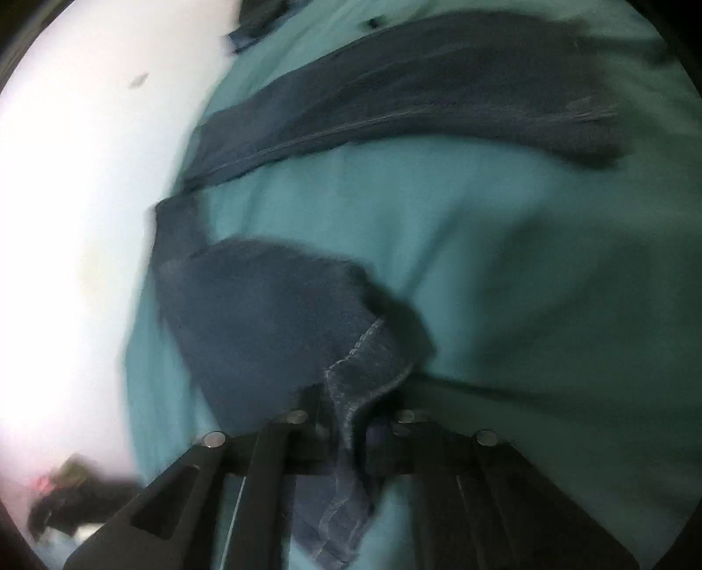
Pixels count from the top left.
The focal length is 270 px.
**Question:** Find the depth of the spot at pixel [380, 441].
A: 50 mm
B: 77 mm
**Answer:** B

**Question:** depth check: the spot at pixel [360, 418] beyond the spot at pixel [474, 461]?
A: No
B: Yes
**Answer:** B

**Question:** Give me the depth of the spot at pixel [259, 343].
A: 143 mm
B: 276 mm
**Answer:** A

**Question:** Checking: how far is the spot at pixel [270, 338] from my camera right now?
A: 65 mm
B: 138 mm
**Answer:** B

**Question:** Need depth of the spot at pixel [454, 439] from the camera.
A: 107 mm
B: 45 mm
C: 69 mm
D: 29 mm
**Answer:** C

